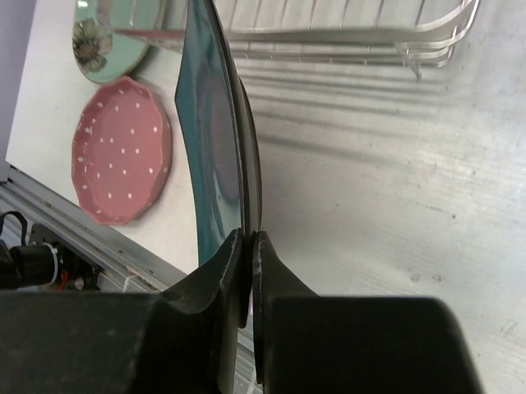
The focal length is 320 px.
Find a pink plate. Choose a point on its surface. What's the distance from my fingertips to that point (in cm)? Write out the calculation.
Where the fingertips would meet: at (249, 237), depth ≈ 14.9 cm
Pink plate: at (121, 159), depth ≈ 43.3 cm
Ahead = object depth - fingertip depth = 43.3 - 14.9 = 28.4 cm
Right of the fingertips ≈ -18.6 cm
Down from the fingertips ≈ -7.4 cm
Straight-line distance = sqrt(ahead^2 + right^2 + down^2) = sqrt(28.4^2 + (-18.6)^2 + (-7.4)^2) = 34.7 cm
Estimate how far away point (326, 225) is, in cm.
29.0
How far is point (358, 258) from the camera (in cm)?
27.4
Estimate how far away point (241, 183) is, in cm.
13.5
